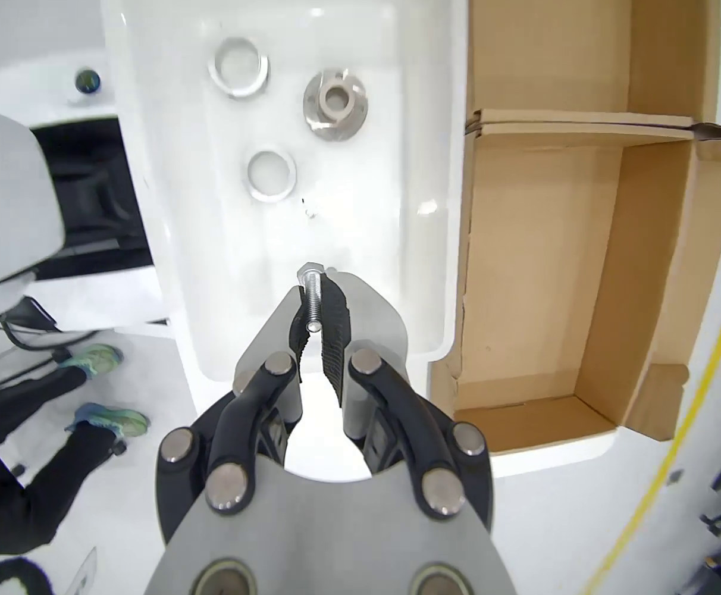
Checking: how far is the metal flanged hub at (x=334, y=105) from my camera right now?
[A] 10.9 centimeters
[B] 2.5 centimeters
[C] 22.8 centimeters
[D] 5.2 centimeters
[C]

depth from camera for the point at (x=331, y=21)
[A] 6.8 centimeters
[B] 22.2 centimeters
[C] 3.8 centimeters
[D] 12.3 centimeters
[B]

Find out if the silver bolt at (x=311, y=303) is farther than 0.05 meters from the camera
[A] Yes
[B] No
[A]

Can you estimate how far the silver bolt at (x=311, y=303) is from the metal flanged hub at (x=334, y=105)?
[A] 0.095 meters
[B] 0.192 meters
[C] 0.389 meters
[B]

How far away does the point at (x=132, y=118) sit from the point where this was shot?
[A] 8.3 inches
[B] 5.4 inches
[A]

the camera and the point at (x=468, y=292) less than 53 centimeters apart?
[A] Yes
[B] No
[A]

